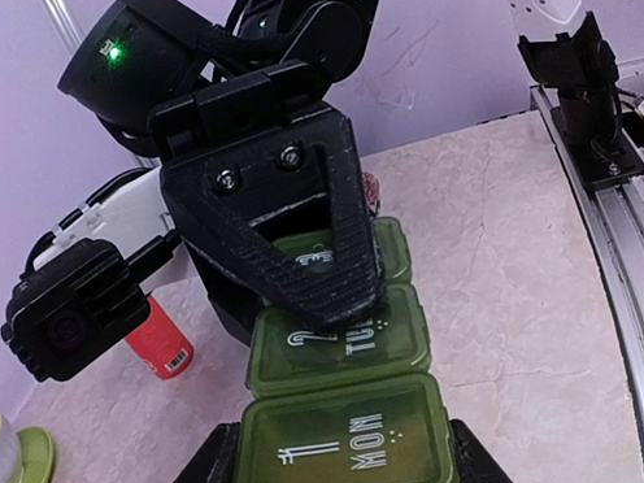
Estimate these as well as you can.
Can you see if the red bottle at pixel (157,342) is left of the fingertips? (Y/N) Y.
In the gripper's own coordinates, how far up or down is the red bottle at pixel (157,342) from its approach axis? The TCP, moving up or down in the gripper's frame to center on the red bottle at pixel (157,342), needs to go 8.5 inches down.
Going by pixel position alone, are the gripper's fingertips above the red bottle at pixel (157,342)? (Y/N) N.
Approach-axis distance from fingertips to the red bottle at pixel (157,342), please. The approach depth from the fingertips to the red bottle at pixel (157,342) is about 10.6 inches.
